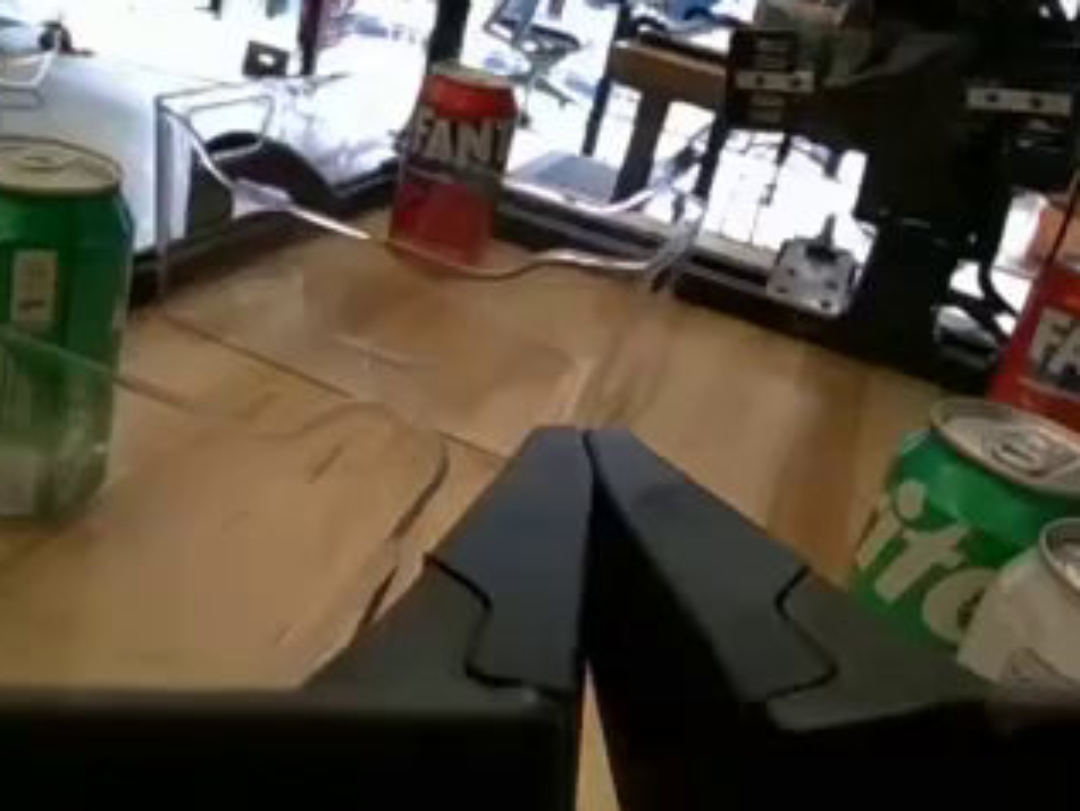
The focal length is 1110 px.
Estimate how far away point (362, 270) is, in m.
0.551
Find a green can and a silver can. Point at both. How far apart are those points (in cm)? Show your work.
Green can: at (25, 267), depth ≈ 32.4 cm
Silver can: at (1068, 601), depth ≈ 27.0 cm
Offset in the image plane ≈ 29.1 cm
Depth offset = 32.4 − 27.0 = 5.4 cm
Straight-line distance = √(offset in the image plane² + depth offset²) = √(29.1² + 5.4²) = 29.6 cm
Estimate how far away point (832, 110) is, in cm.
56.0
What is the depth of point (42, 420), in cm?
33.3
